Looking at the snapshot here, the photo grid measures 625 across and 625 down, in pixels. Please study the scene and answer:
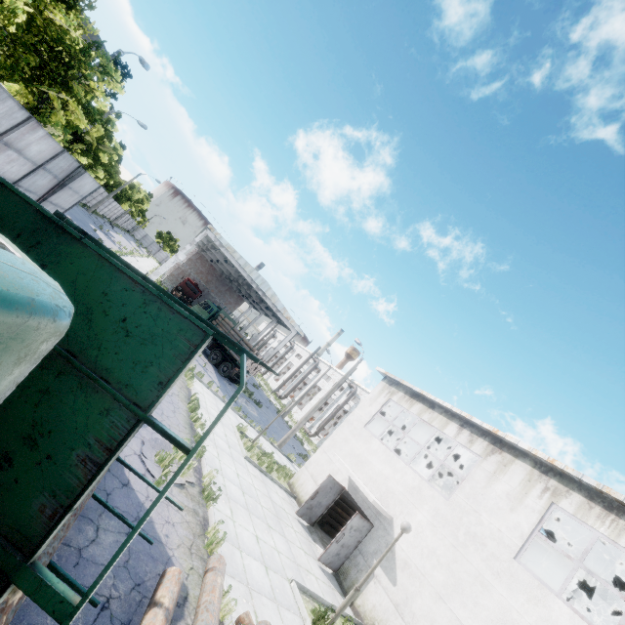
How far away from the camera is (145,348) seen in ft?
6.72

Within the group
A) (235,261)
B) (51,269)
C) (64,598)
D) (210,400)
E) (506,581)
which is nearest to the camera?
(64,598)

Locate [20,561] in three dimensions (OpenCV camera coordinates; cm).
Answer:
(-161, 137, 172)

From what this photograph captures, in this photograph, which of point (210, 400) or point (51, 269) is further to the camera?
point (210, 400)

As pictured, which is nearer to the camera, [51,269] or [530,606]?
[51,269]

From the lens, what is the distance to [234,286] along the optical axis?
49.7m

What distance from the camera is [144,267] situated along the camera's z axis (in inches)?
1864

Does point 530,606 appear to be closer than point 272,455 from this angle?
Yes

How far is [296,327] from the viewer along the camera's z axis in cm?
3281

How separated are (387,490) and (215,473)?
283 inches

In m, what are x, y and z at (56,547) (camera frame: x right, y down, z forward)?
(-3.10, 2.84, 3.77)

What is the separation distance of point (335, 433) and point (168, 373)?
655 inches

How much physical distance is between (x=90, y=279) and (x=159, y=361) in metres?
0.76

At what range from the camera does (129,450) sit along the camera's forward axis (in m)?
7.42

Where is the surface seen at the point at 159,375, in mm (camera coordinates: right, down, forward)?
(-986, 406, 2016)

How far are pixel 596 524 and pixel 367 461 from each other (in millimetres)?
8061

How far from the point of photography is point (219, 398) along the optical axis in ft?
63.4

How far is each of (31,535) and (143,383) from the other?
99cm

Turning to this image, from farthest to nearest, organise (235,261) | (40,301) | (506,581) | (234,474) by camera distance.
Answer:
1. (235,261)
2. (234,474)
3. (506,581)
4. (40,301)

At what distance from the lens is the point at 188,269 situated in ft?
155

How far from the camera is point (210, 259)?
156 ft

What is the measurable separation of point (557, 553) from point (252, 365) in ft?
78.8

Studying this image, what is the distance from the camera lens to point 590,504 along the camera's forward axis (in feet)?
29.7
